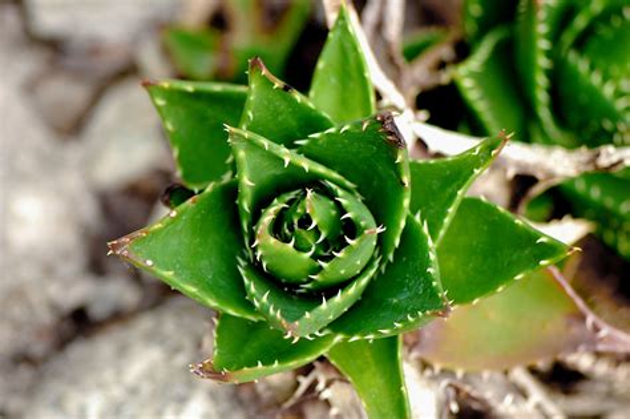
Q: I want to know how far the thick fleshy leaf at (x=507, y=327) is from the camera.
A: The thick fleshy leaf at (x=507, y=327) is at a depth of 44.0 cm.
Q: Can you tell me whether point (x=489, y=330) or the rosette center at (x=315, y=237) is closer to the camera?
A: Checking point (x=489, y=330) against the rosette center at (x=315, y=237), the one with less depth is the rosette center at (x=315, y=237).
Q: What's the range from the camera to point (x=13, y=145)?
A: Looking through the camera, point (x=13, y=145) is about 60.4 cm away.
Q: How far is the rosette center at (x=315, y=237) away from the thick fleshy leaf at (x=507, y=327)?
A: A string stretched from the rosette center at (x=315, y=237) to the thick fleshy leaf at (x=507, y=327) would measure 9.4 cm.
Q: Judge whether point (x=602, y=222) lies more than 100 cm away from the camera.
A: no
